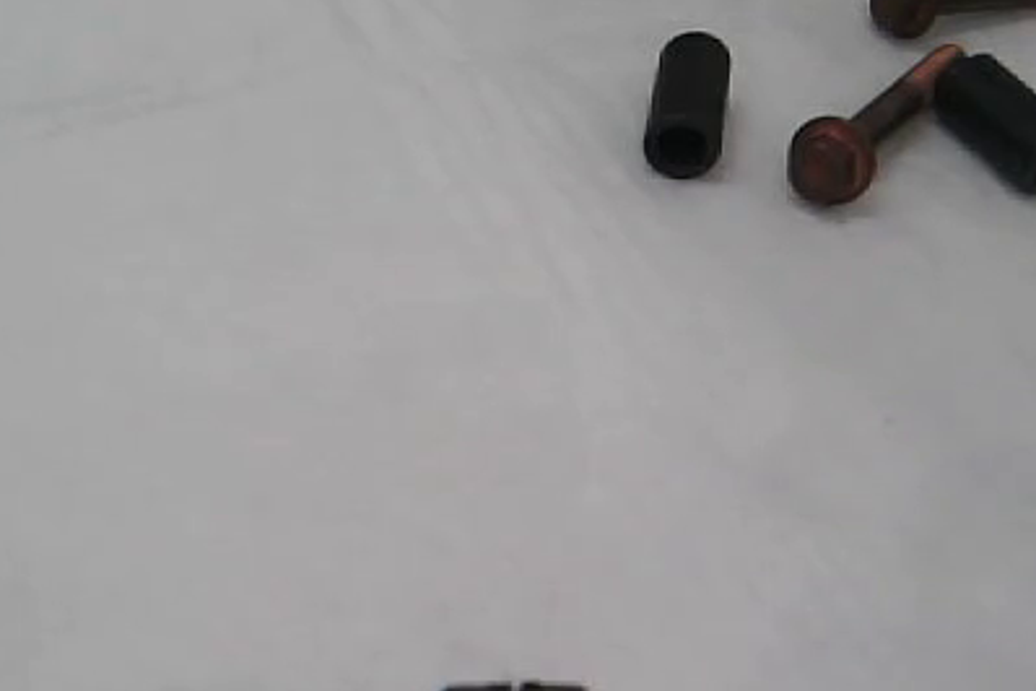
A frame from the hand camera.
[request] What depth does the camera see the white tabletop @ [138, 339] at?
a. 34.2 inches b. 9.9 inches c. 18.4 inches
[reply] b. 9.9 inches
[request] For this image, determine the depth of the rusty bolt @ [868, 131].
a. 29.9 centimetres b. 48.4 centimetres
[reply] a. 29.9 centimetres
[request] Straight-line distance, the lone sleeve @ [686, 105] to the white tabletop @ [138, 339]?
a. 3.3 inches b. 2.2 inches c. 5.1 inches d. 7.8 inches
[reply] c. 5.1 inches
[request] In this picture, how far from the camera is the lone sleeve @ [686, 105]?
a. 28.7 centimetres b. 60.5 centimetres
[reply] a. 28.7 centimetres
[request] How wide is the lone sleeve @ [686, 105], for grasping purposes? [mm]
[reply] 17 millimetres
